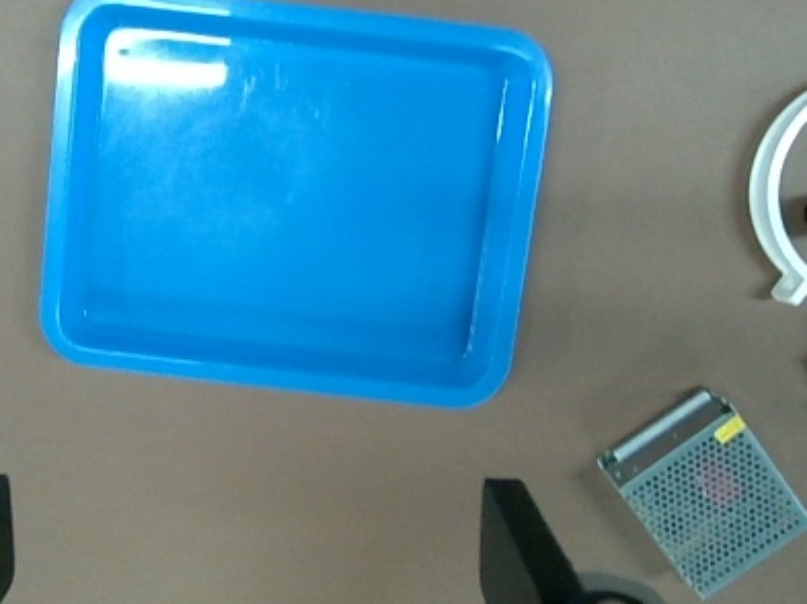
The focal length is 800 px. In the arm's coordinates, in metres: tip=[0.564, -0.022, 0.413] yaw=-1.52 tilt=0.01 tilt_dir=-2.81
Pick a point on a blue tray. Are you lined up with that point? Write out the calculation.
Blue tray: pixel (292, 190)
Where the gripper would land: (281, 253)
Error right in the image ≈ 0.008 m
Error up in the image ≈ 0.046 m
Image right, in the arm's axes = (cos(yaw), sin(yaw)) = (cos(-1.52), sin(-1.52)) = (0.051, -0.999)
Image up, in the arm's axes = (-sin(yaw), cos(yaw)) = (0.999, 0.051)
Move = error right × image right + error up × image up = 0.008 × (0.051, -0.999) + 0.046 × (0.999, 0.051) = (0.046, -0.006) m
New position = tip + move = (0.564, -0.022) + (0.046, -0.006) = (0.610, -0.028) m
Distance to move = √(0.046² + (-0.006)²) = 0.046 m
Lined up (within 0.02 m)? 0.046 ≥ 0.02, so no
